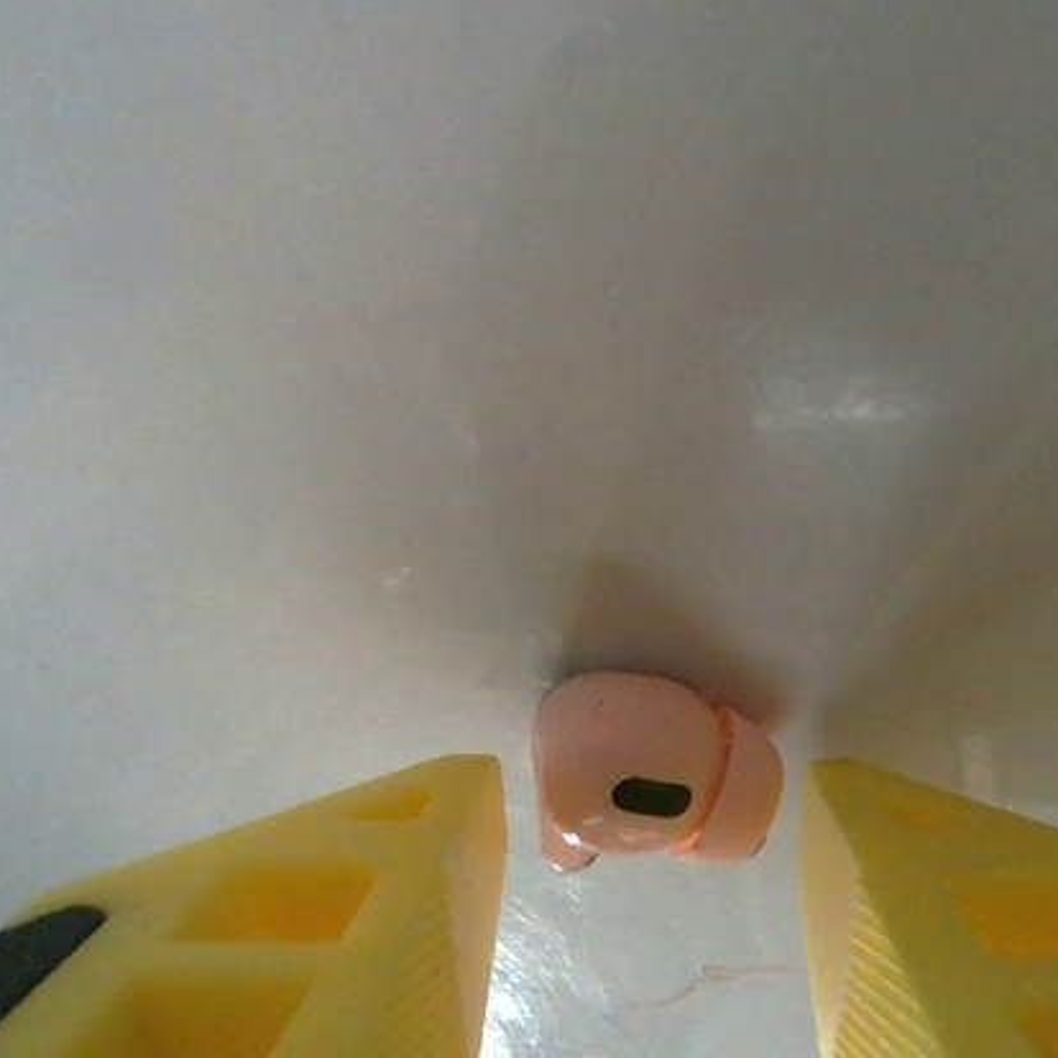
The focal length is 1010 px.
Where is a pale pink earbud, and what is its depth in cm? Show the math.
Location: (645, 762)
Endpoints: (535, 773), (780, 758)
Span in the image = √((780 - 535)² + (773 - 758)²) = 245 px
Physical span ≈ 2.1 cm
Depth = focal length · physical span / span in the image = 1010 · 2.1 / 245 = 8.7 cm
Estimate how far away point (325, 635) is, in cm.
9.9
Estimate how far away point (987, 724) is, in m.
0.085
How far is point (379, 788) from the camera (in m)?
0.082
